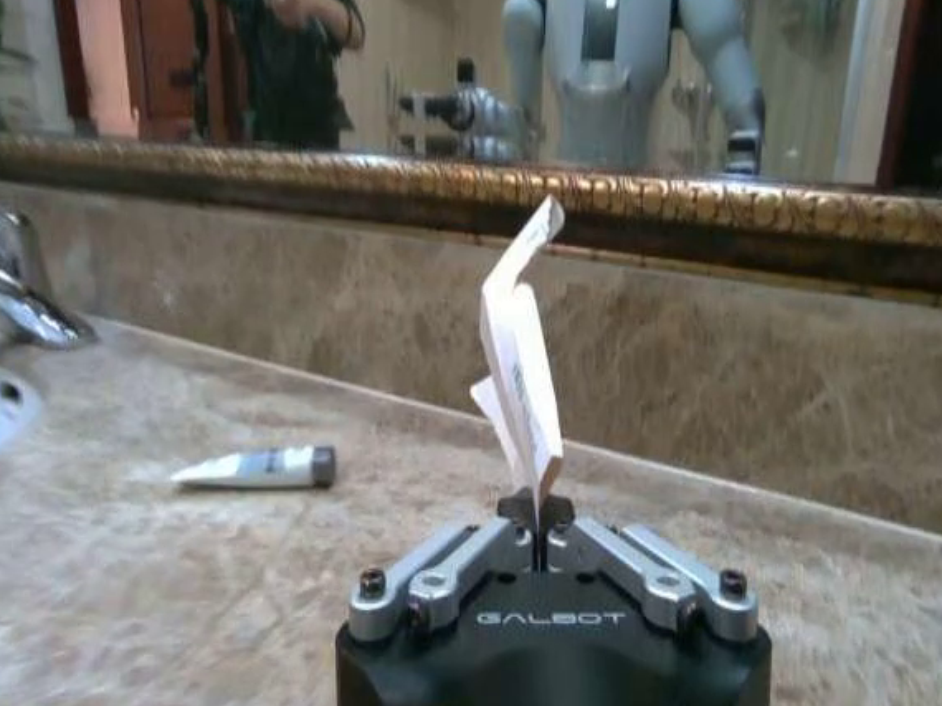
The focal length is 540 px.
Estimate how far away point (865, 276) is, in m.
0.37
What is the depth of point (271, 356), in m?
0.60
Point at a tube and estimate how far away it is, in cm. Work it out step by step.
Location: (253, 468)
Endpoints: (177, 472), (335, 466)
Size in pixels = √((335 − 177)² + (472 − 466)²) = 158 px
Actual size ≈ 12.0 cm
Distance from the camera = focal length × actual size ÷ size in pixels = 540 × 12.0 ÷ 158 = 41.0 cm
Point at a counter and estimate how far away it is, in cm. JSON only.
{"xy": [171, 591], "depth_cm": 31.5}
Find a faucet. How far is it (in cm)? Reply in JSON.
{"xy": [14, 285], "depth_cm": 61.2}
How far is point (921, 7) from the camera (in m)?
1.20
